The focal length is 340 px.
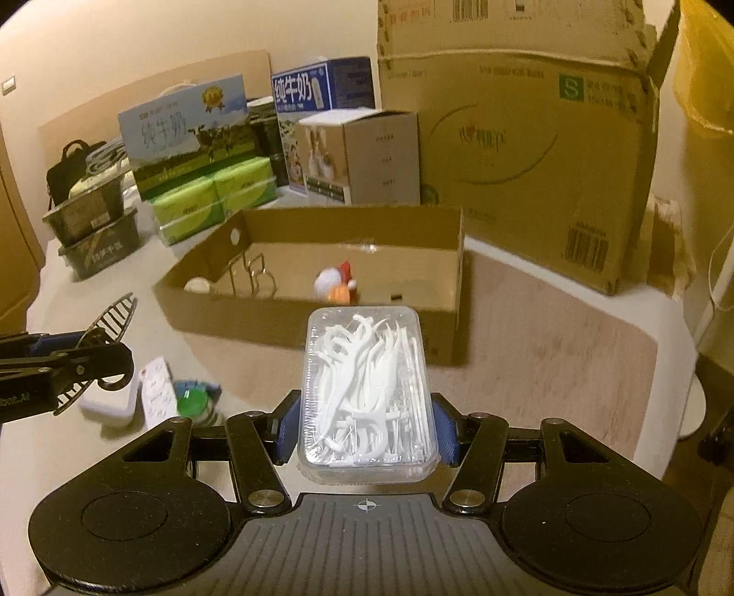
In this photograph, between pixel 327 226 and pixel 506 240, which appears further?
pixel 327 226

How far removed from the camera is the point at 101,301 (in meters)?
0.465

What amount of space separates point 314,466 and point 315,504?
0.058 m

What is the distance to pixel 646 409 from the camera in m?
0.229

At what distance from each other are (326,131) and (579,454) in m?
0.457

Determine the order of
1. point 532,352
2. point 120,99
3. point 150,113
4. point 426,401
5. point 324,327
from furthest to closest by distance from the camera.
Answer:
1. point 120,99
2. point 150,113
3. point 532,352
4. point 324,327
5. point 426,401

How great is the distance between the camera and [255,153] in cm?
67.5

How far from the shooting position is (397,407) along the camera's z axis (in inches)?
4.91

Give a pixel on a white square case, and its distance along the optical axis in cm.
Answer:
(110, 403), 25.3 cm

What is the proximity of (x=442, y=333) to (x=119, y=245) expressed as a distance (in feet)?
2.234

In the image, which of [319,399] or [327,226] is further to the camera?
[327,226]

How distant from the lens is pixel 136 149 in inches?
19.76

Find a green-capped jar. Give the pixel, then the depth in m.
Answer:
[192,403], 0.255 m

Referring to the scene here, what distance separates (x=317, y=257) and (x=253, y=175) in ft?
1.026

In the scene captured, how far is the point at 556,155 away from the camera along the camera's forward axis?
0.320m

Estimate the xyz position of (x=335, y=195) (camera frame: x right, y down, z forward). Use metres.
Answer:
(-0.045, -0.177, 0.473)

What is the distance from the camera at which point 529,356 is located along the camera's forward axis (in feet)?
0.999

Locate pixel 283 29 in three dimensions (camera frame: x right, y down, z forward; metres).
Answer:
(-0.440, -1.521, 1.295)

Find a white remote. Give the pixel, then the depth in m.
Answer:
(156,389), 0.290 m

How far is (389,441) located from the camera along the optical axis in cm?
11.6
